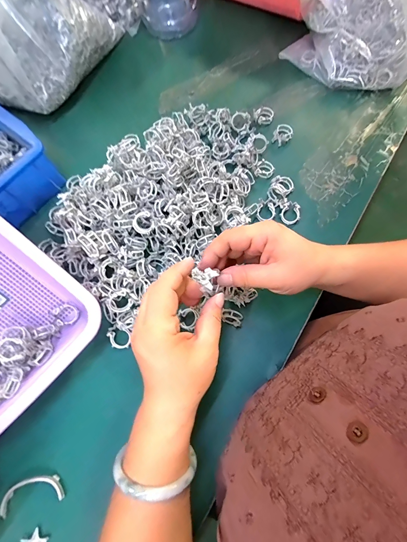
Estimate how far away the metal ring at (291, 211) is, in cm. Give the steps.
Endpoints: (290, 200), (289, 225)
Physical span ≈ 3.4 cm
Span in the image = √((290 − 289)² + (225 − 200)²) = 25 px
Focal length ≈ 270 px
Depth = focal length × physical span / span in the image = 270 × 3.4 / 25 = 36.7 cm
